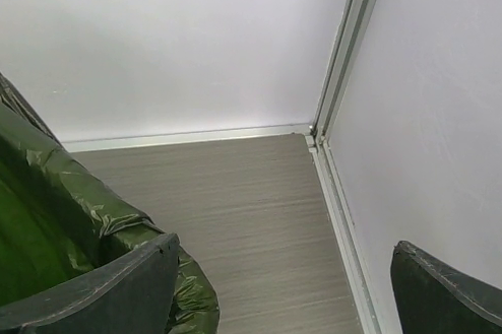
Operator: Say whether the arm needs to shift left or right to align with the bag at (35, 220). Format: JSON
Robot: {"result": "left"}
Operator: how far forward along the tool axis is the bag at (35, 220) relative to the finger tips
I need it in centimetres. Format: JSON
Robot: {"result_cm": 11}
